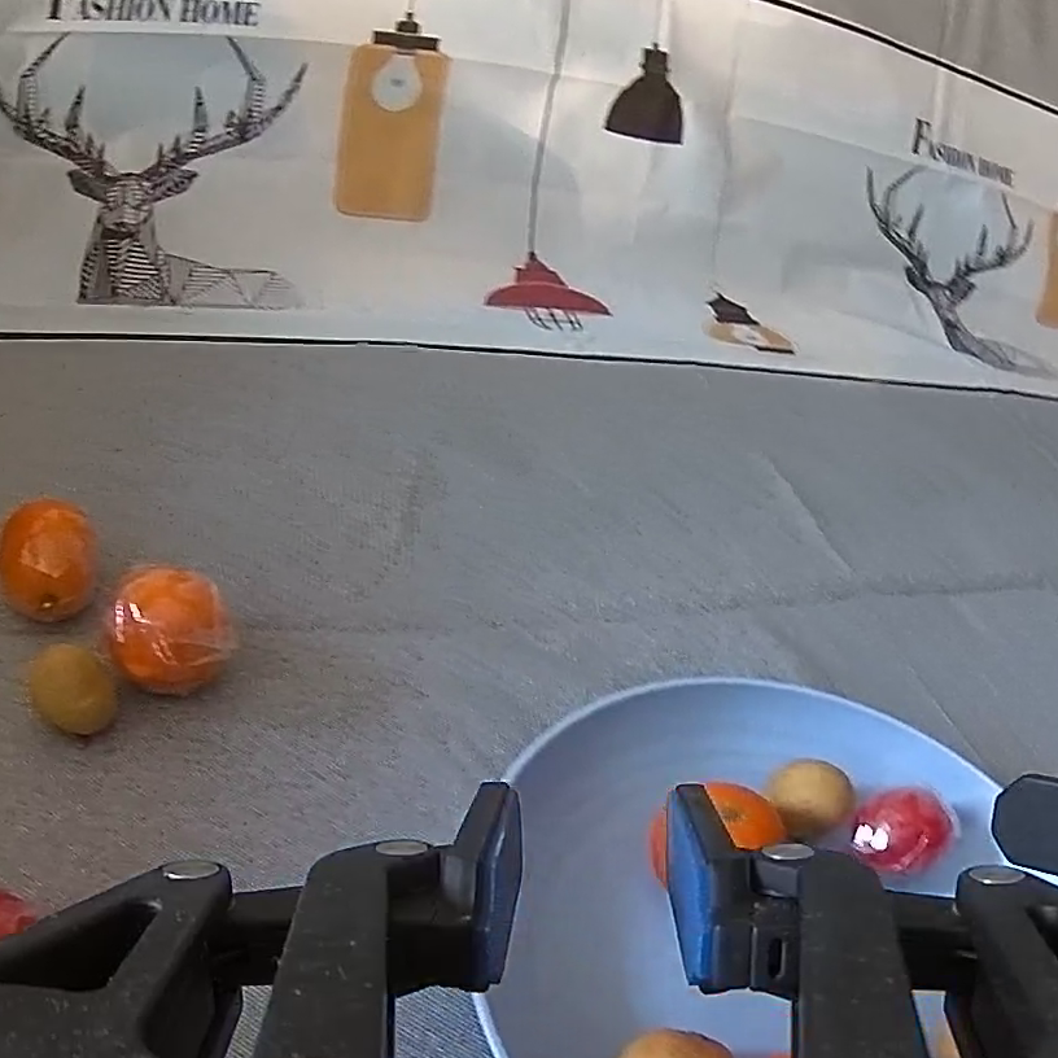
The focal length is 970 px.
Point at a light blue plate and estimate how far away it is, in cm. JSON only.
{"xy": [613, 787], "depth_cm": 27.8}
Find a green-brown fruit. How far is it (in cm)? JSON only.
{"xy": [71, 690], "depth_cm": 24.0}
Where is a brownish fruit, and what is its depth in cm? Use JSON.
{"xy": [811, 796], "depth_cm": 27.9}
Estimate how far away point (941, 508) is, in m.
0.503
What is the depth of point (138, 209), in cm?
46.9
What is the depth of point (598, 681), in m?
0.333
